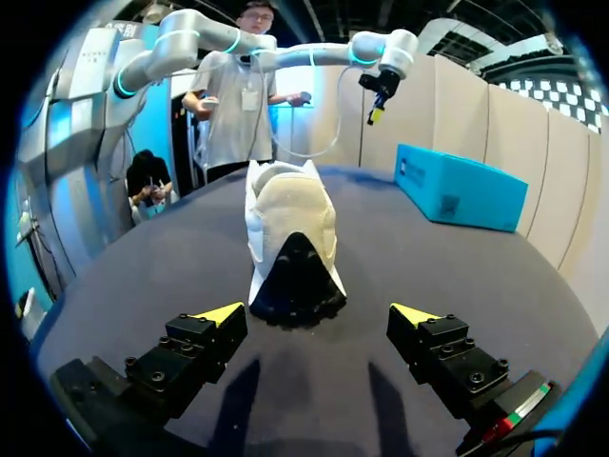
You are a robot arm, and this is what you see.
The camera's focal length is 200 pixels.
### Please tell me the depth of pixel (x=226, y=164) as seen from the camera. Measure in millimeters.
887 mm.

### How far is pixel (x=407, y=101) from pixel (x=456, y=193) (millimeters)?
1603 mm.

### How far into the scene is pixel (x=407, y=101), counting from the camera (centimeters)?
137 cm.

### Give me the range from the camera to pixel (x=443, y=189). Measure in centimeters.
34 cm.

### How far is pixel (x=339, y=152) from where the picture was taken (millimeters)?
1871 mm.

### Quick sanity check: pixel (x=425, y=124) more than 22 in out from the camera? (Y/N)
Y.

